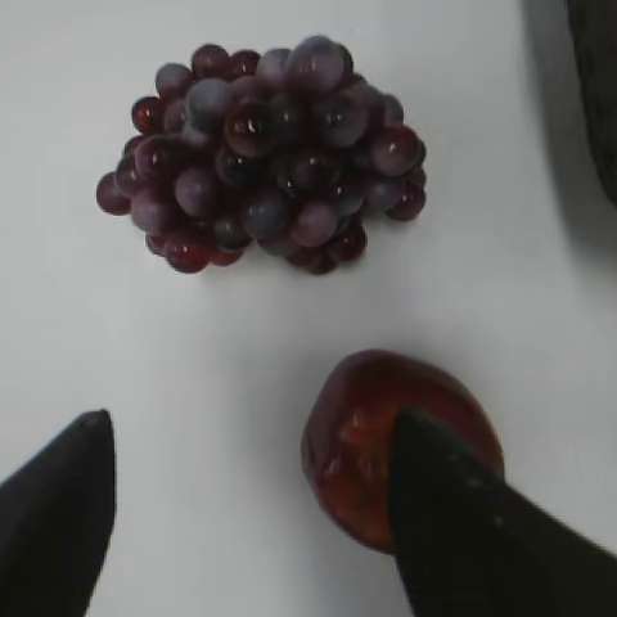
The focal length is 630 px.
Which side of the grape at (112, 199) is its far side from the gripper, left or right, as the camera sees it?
left
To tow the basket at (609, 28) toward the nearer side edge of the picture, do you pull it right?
yes
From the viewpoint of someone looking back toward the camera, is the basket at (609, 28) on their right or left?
left
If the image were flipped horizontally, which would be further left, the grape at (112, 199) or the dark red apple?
the dark red apple
